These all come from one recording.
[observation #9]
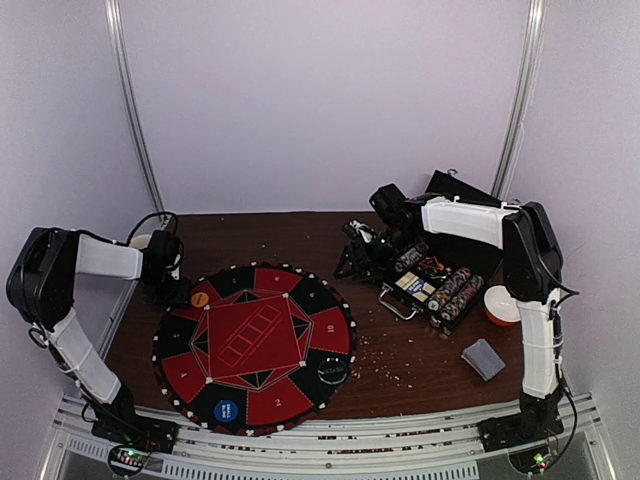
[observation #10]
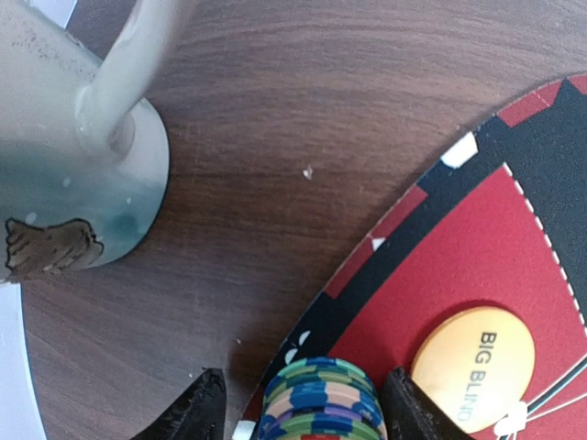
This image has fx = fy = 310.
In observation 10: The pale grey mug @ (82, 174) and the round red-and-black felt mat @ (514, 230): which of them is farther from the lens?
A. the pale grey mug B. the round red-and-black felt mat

B. the round red-and-black felt mat

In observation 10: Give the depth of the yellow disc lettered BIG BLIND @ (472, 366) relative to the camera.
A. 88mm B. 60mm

A. 88mm

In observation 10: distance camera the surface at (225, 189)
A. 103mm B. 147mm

A. 103mm

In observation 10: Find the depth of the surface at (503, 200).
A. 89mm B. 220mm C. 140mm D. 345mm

A. 89mm

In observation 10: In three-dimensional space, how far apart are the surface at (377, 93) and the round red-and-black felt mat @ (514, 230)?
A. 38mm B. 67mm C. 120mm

B. 67mm

